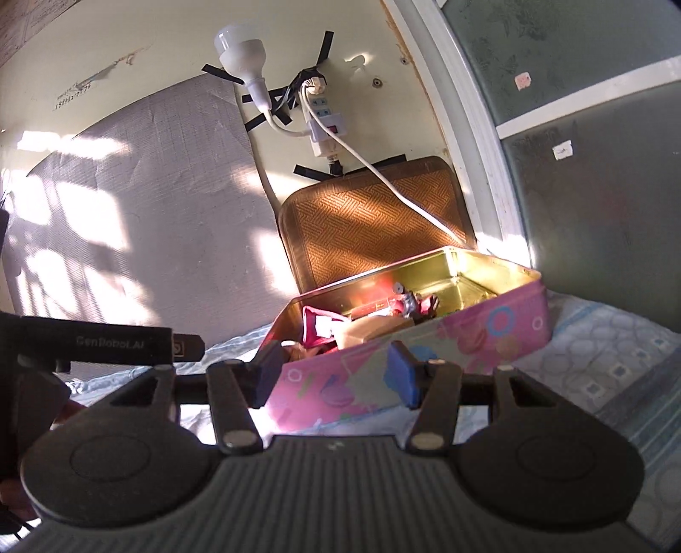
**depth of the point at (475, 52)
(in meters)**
0.403

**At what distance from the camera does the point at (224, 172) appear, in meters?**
0.556

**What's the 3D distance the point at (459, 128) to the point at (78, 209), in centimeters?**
82.1

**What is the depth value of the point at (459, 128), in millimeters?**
555

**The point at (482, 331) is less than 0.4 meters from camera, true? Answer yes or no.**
yes

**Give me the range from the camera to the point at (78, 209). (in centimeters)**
51.8

